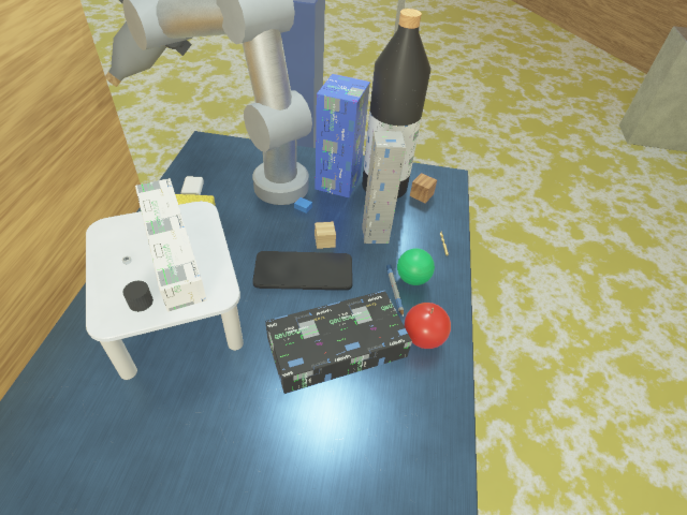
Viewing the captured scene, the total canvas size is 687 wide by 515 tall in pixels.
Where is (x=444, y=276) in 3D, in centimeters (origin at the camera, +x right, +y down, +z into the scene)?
(16.2, 3.0, 74.4)

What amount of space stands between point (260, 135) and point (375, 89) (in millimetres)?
196

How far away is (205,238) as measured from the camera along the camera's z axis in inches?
24.54

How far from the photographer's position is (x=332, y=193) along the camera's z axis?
0.869 metres

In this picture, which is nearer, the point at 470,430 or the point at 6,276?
the point at 470,430

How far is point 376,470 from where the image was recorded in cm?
53.5

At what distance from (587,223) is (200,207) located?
7.071ft

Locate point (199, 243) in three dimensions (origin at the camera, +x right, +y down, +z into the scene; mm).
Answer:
(-191, -19, 617)

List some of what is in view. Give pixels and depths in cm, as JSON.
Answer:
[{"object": "ball", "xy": [415, 266], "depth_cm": 68.7}, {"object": "charger", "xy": [192, 186], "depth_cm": 83.6}, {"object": "box", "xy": [382, 185], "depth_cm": 69.3}, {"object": "cube", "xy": [423, 188], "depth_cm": 84.6}]

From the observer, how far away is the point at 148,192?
0.620 metres

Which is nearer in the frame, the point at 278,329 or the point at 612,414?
the point at 278,329

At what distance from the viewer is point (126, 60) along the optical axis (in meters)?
0.979

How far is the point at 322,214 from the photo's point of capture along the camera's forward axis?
0.828m

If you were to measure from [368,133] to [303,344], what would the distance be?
1.294 feet

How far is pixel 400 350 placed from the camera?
617 millimetres

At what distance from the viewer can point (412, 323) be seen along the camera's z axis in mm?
621

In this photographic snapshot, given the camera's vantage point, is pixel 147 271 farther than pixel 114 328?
Yes

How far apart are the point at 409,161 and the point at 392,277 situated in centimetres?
22.4
